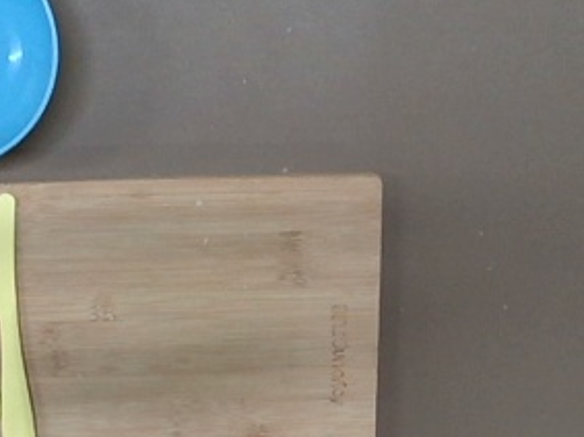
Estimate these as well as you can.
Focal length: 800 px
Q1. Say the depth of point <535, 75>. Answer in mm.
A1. Around 523 mm.

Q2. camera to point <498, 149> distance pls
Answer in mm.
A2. Depth: 528 mm.

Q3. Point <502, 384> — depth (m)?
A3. Its depth is about 0.558 m.

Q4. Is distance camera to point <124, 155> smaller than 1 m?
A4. Yes

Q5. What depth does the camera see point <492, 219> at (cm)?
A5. Approximately 53.6 cm.

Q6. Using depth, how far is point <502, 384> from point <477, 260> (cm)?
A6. I get 9.0 cm.

